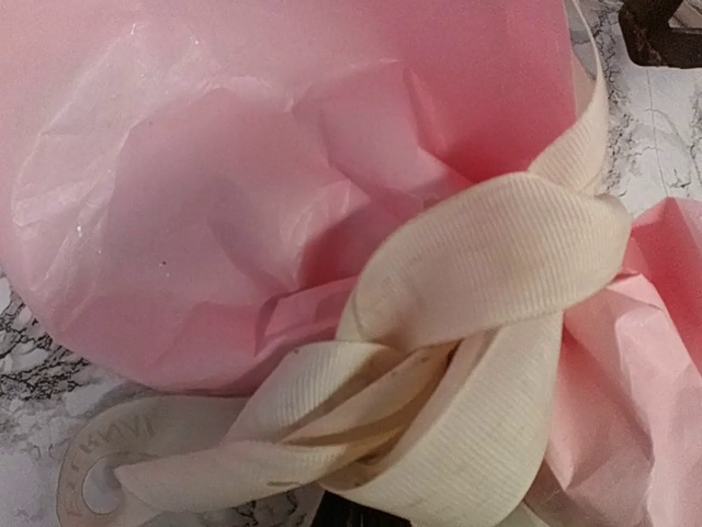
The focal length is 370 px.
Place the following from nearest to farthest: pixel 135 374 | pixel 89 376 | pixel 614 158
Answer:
pixel 135 374 < pixel 89 376 < pixel 614 158

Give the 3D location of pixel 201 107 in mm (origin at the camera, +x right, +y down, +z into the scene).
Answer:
(-44, -46, 91)

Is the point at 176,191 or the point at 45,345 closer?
the point at 176,191

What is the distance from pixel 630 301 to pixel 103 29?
0.151 meters

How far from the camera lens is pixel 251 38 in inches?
3.43

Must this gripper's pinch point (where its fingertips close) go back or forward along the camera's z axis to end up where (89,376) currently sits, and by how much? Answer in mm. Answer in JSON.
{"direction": "forward", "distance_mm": 25}

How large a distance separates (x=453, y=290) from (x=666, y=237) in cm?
5.6

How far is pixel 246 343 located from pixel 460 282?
0.056 metres

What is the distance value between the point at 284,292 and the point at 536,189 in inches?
2.60

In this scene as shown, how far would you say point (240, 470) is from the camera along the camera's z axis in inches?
2.39

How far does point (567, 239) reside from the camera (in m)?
0.049

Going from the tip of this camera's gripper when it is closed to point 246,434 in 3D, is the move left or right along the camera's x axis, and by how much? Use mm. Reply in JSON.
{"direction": "left", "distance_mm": 22}

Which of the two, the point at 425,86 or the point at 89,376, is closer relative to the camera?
the point at 425,86

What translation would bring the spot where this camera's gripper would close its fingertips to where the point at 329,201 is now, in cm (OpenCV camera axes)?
(-0.8, -7.1, 0.4)

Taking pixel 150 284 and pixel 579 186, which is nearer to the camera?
pixel 579 186

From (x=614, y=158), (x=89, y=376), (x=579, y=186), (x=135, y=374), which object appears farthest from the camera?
(x=614, y=158)

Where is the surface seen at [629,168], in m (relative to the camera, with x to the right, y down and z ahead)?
(0.143, -0.054, 0.155)

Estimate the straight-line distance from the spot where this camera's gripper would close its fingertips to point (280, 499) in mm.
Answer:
38

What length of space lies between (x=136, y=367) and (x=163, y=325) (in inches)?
0.55

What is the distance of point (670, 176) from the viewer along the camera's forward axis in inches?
6.09

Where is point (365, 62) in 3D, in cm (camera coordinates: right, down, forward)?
(0.2, -5.8, 9.2)

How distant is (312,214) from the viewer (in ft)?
0.316

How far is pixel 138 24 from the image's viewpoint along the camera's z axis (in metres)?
0.077

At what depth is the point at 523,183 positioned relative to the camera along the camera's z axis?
4.9cm

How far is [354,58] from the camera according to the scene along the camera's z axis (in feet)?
0.300

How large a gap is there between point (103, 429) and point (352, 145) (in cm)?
13.6

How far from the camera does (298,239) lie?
95 mm
